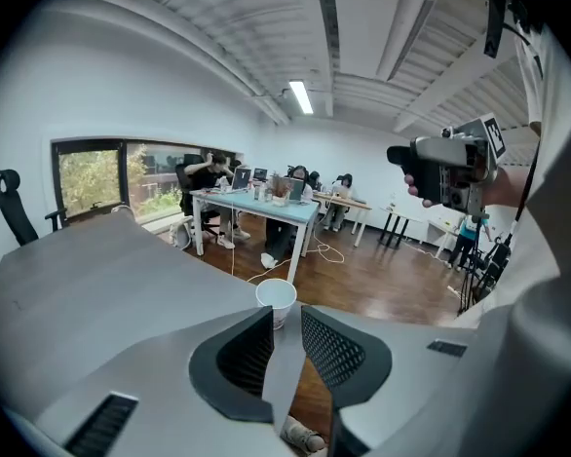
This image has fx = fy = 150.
From the viewpoint of this shot, is point <414, 232> under 1.4 m away? No
From where this photo was taken, how far away is the cup at <276, 299>? 0.27 m
What's the range from the camera to point <166, 224>? 1.83 m
Need depth of point <316, 261> from the camera. 1.83 m
